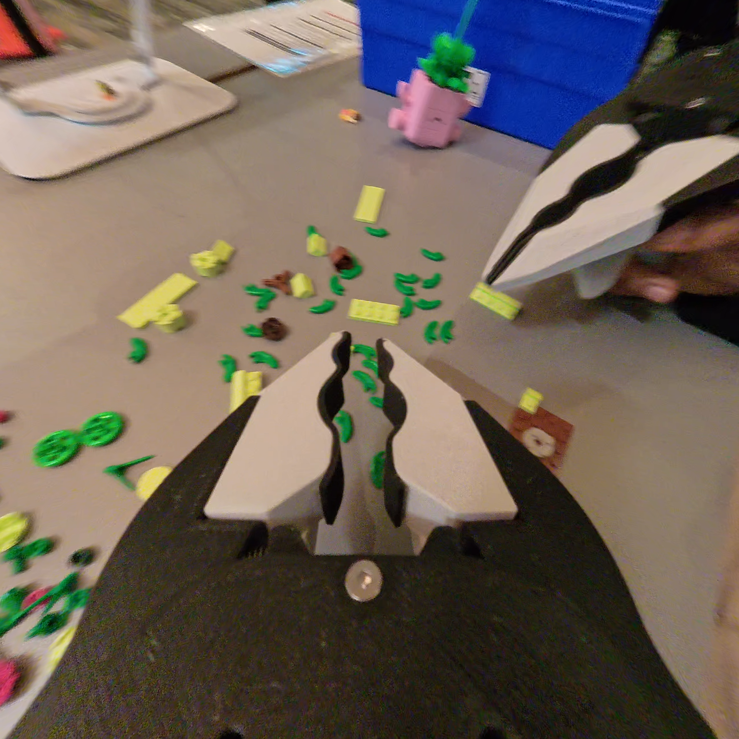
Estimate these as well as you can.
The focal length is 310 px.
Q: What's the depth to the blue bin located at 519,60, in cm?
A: 30.0cm.
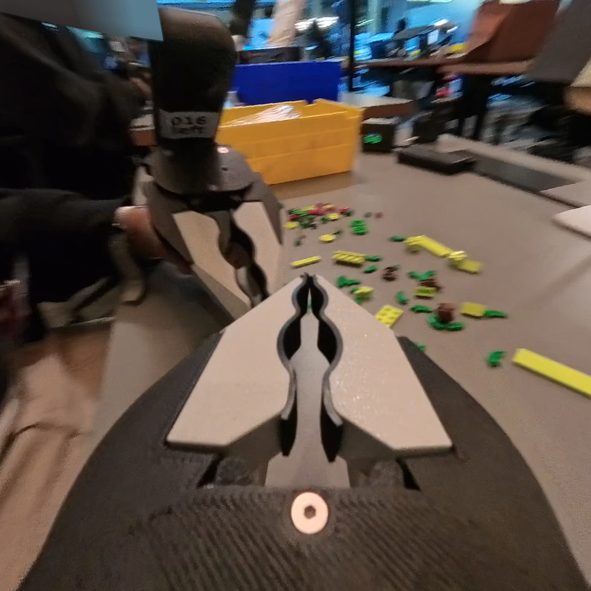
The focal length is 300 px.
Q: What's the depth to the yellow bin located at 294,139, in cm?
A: 52.1cm.
